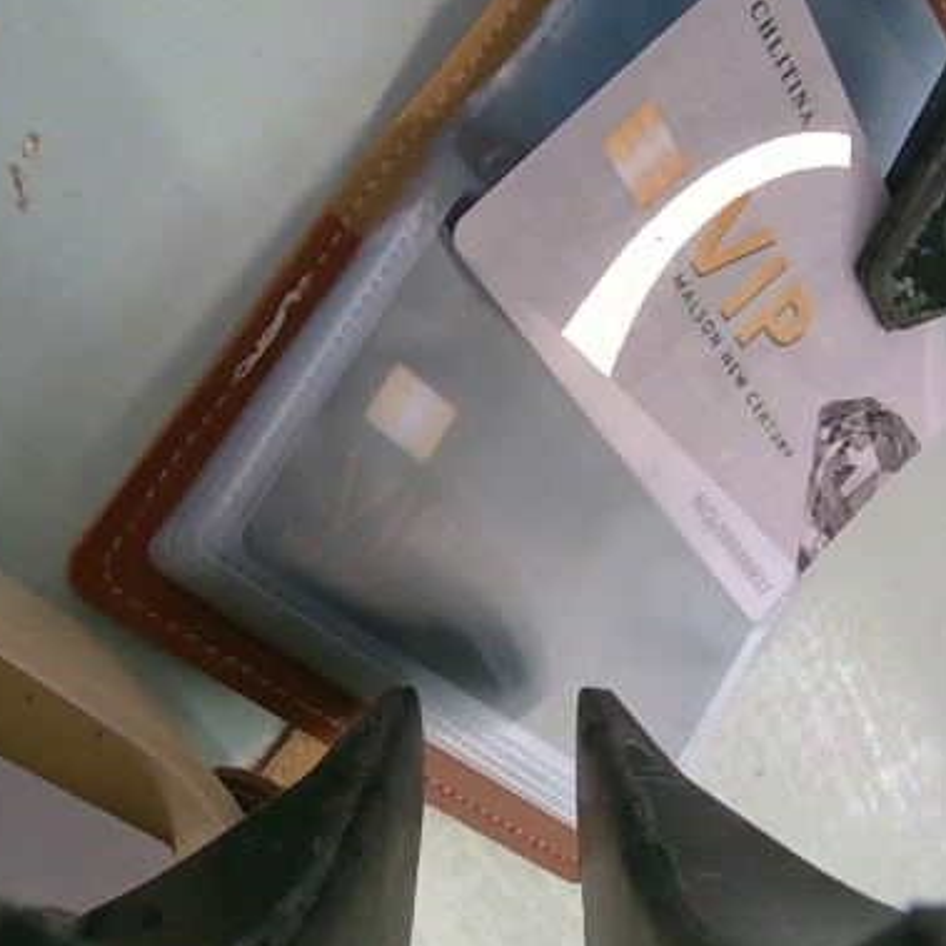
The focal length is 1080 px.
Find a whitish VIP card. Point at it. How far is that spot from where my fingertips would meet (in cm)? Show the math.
Where the fingertips would meet: at (495, 709), depth ≈ 14.9 cm
Whitish VIP card: at (660, 245), depth ≈ 14.4 cm
Forward = object depth − fingertip depth = 14.4 − 14.9 = -0.5 cm
Right of the fingertips ≈ 2.2 cm
Down from the fingertips ≈ -6.3 cm
Total distance = √(forward² + right² + down²) = √((-0.5)² + 2.2² + (-6.3)²) = 6.7 cm
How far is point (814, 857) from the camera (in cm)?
22.6
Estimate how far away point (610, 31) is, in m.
0.142
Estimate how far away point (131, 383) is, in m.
0.130
